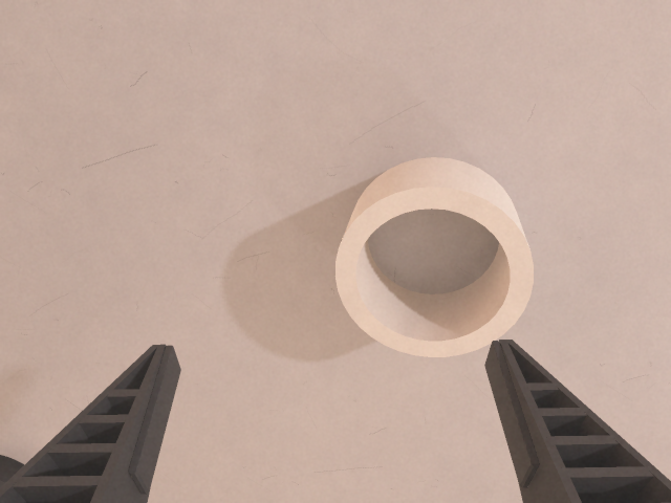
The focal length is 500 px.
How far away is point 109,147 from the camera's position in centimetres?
30.6

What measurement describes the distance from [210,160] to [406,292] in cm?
14.2

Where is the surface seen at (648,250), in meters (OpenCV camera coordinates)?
(0.171, 0.000, 0.275)

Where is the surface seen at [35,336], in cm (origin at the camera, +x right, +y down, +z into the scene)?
(-23.4, 6.7, 39.2)

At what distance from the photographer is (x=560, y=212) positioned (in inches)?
10.78

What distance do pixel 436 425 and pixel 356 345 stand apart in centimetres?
8.6

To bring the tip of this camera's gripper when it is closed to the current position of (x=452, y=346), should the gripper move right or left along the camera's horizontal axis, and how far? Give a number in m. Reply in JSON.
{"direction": "right", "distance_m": 0.063}

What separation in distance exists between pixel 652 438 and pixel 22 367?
471mm

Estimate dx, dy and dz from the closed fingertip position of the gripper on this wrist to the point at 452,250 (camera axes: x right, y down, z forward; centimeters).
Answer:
(6.9, -2.7, 16.5)

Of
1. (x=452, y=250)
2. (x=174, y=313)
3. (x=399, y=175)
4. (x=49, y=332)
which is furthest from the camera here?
(x=49, y=332)

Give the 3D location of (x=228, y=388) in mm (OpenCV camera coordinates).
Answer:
(-81, 103, 379)

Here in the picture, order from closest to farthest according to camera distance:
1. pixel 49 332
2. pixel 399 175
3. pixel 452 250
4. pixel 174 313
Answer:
pixel 399 175 → pixel 452 250 → pixel 174 313 → pixel 49 332

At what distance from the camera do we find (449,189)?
0.754ft

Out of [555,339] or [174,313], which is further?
[174,313]

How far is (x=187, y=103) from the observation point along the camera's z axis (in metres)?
0.28

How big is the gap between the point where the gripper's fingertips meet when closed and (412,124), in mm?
171

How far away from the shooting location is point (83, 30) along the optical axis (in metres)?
0.28

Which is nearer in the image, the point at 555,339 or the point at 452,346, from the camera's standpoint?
the point at 452,346

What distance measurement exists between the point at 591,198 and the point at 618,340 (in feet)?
0.31

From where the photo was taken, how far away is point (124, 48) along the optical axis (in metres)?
0.28

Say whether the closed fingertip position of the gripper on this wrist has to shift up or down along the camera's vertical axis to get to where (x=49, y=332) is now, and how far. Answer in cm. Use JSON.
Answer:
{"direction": "down", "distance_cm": 3.6}

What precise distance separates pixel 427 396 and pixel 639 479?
0.852ft

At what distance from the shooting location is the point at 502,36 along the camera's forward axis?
0.24m

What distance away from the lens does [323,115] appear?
0.27 metres

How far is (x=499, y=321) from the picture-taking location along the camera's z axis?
0.26 metres

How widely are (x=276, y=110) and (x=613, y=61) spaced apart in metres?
0.17
